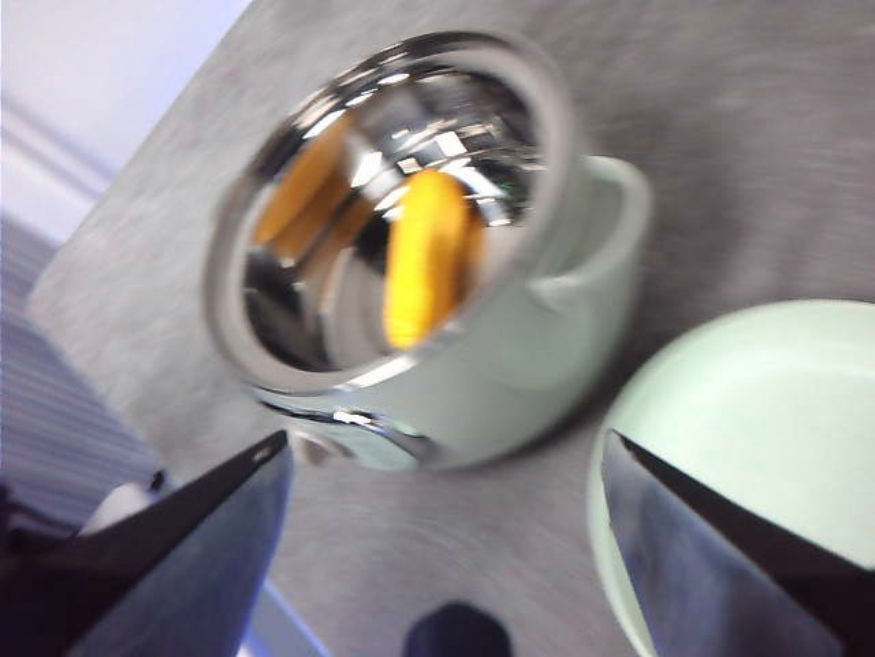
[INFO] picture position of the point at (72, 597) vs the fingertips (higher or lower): lower
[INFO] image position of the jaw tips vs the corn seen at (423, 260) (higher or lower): lower
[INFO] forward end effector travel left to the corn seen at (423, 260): 24 cm
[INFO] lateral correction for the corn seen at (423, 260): left
